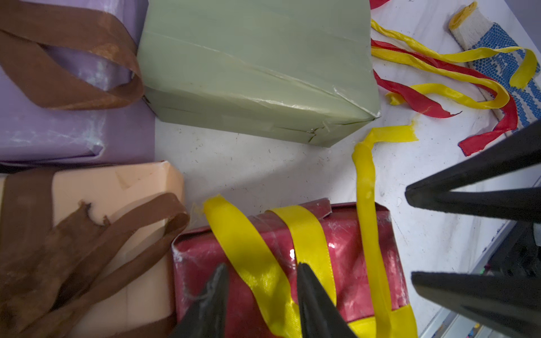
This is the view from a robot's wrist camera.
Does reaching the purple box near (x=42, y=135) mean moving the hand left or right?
left

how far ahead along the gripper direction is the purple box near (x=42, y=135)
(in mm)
24 mm

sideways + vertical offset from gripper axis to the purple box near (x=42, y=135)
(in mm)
105 mm left / 60 mm up

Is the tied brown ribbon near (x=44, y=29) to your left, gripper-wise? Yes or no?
yes

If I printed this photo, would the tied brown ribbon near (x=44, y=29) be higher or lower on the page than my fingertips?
higher

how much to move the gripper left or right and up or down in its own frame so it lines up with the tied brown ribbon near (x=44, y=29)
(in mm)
106 mm left / 102 mm up

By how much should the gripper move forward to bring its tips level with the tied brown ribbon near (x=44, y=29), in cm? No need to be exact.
5 cm

